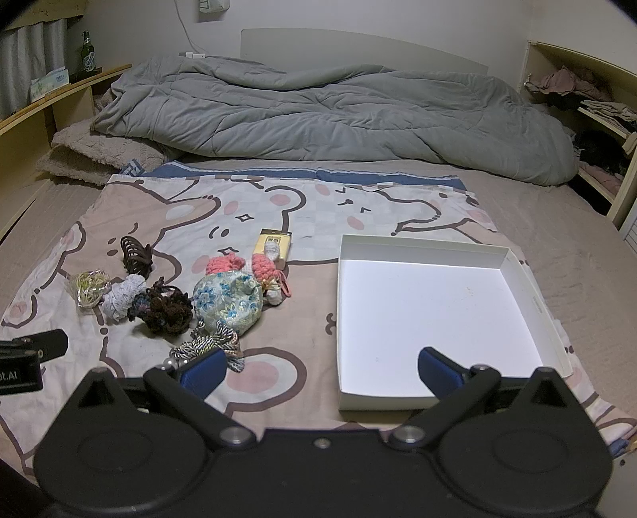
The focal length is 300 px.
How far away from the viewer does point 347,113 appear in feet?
2.792

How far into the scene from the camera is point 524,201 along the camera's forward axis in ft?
2.466

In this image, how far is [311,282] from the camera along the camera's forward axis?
45.5 cm

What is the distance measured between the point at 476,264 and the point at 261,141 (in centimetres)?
65.1

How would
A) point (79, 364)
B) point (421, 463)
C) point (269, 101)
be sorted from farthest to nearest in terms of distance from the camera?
point (269, 101)
point (79, 364)
point (421, 463)

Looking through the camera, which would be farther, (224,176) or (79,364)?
(224,176)

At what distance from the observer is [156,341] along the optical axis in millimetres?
350

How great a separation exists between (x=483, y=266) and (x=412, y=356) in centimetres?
25.3

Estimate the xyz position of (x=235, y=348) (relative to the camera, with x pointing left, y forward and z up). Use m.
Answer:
(0.107, 0.338, -0.085)

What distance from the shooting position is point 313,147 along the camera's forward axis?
0.806 meters

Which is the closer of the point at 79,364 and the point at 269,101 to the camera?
the point at 79,364

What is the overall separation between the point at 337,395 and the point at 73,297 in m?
0.457

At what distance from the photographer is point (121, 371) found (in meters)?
0.307

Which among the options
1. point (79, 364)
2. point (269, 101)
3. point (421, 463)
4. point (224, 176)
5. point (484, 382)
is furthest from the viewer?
point (269, 101)

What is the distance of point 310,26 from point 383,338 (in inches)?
50.51

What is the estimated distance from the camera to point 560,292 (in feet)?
1.609

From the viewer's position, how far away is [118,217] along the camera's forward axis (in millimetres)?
540

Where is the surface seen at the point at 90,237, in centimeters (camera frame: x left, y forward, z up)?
(50.7, 48.8, 8.5)

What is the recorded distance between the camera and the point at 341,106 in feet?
2.982

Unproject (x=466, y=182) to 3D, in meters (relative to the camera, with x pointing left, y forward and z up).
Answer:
(-0.421, 0.783, 0.282)

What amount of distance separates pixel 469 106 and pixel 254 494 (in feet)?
4.297

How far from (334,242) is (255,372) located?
0.285 metres

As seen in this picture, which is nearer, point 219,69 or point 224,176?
point 224,176
